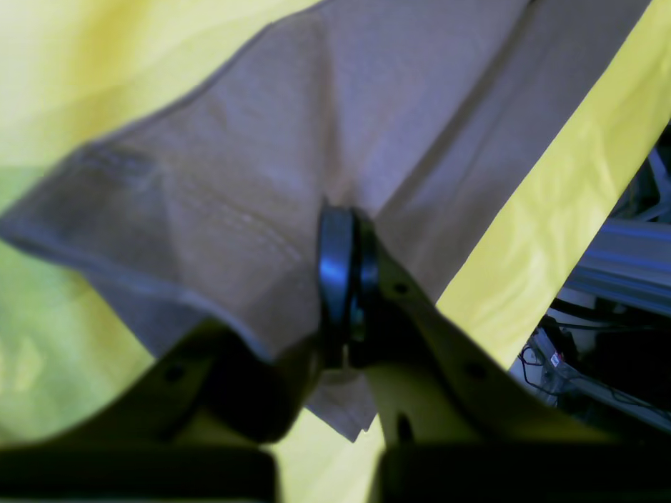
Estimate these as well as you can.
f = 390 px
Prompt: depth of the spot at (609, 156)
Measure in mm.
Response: It's roughly 276 millimetres from the lens.

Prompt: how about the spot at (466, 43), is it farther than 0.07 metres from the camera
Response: yes

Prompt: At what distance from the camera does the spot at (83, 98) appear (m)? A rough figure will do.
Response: Estimated at 0.11 metres.

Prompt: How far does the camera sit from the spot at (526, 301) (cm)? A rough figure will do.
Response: The camera is 25 centimetres from the spot at (526, 301).

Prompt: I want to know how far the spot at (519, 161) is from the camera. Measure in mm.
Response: I'd estimate 214 millimetres.

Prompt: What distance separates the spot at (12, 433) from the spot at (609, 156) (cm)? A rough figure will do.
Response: Estimated: 36 centimetres.

